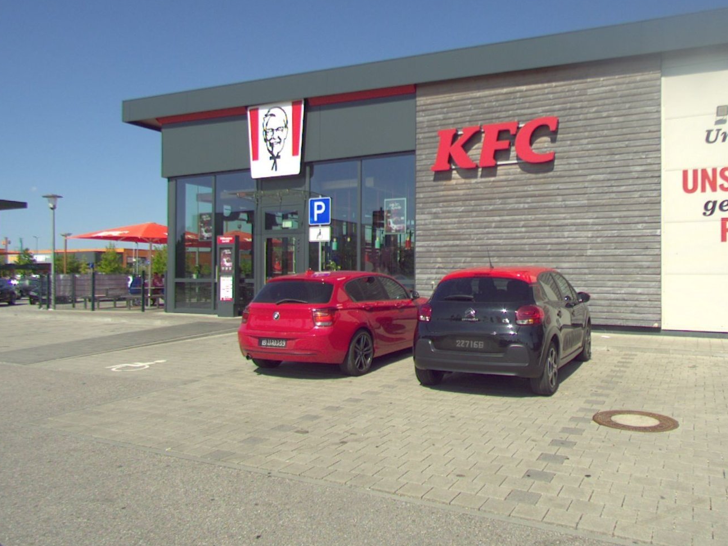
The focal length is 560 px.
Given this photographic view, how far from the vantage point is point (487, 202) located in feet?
40.4

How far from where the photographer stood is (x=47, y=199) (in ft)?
72.1

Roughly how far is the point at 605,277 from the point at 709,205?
2.33 metres

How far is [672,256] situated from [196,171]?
43.1 ft

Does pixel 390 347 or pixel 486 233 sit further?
pixel 486 233

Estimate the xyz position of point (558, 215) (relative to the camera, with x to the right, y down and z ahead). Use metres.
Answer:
(4.12, -1.17, 11.46)

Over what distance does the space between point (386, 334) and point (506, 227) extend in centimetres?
494

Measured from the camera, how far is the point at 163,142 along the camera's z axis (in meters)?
17.9

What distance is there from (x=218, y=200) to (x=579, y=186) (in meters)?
10.5

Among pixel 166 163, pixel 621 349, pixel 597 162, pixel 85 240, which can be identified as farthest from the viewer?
pixel 85 240

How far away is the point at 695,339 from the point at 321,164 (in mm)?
9665

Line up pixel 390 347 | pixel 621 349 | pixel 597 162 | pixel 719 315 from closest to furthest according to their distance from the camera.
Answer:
pixel 390 347 → pixel 621 349 → pixel 719 315 → pixel 597 162

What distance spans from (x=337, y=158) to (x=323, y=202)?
6.08 ft

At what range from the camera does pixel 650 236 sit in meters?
10.5

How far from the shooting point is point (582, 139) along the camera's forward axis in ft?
36.8

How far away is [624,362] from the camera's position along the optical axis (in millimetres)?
8330

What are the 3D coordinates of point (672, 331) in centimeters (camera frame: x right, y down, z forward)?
(600, 110, 1035)

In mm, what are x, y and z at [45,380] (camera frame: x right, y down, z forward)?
(-4338, 1427, 8279)

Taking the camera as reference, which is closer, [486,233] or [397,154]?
[486,233]

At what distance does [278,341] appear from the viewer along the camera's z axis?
738cm

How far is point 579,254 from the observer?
11.2 meters

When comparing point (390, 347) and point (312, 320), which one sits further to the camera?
point (390, 347)

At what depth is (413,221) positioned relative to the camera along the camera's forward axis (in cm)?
1325
